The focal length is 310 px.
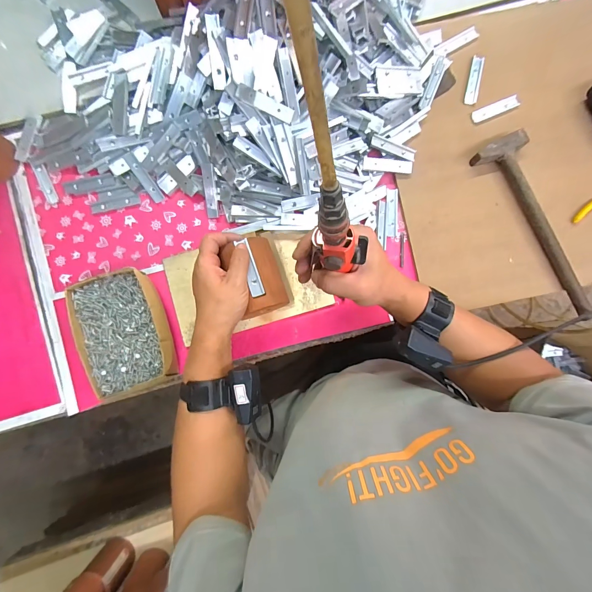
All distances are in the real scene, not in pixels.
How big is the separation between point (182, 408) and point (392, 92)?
0.540m

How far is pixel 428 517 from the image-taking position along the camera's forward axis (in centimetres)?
20.7

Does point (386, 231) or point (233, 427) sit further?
point (386, 231)

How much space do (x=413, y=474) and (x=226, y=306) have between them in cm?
26.6

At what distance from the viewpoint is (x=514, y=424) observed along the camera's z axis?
273 mm

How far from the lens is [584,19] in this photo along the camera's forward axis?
0.512 metres

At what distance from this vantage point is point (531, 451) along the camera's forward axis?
0.756ft

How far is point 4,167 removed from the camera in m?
0.503

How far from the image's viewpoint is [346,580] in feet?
0.633

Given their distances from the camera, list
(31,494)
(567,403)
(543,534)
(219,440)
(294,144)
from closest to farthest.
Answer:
1. (543,534)
2. (567,403)
3. (219,440)
4. (294,144)
5. (31,494)

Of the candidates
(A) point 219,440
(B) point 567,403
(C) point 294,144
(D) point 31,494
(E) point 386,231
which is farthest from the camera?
(D) point 31,494

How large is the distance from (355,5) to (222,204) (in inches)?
12.79

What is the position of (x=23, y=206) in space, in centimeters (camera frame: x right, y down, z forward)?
(-43.1, -13.9, 51.3)

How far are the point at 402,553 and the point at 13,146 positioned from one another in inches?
28.30

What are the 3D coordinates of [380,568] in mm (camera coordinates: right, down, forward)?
(55, 176, 186)

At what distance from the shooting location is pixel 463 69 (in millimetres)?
506

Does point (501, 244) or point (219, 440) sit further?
point (501, 244)

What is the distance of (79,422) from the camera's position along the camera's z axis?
1.066m

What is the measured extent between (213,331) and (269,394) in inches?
10.29

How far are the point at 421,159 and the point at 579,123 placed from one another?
25.7 cm

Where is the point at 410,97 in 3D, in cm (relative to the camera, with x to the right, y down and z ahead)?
(18.0, -30.8, 49.2)

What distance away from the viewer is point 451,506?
0.211m
